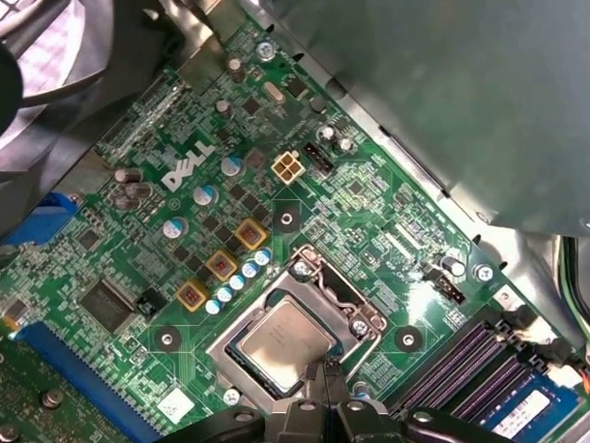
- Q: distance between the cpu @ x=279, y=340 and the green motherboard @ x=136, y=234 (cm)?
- 7.7 centimeters
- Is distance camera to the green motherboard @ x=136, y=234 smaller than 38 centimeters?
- yes
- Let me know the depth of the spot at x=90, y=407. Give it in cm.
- 15.8 centimeters
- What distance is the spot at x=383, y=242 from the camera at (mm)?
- 166 millimeters
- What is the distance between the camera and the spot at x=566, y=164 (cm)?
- 8.6 centimeters
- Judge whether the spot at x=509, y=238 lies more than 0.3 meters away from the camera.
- no
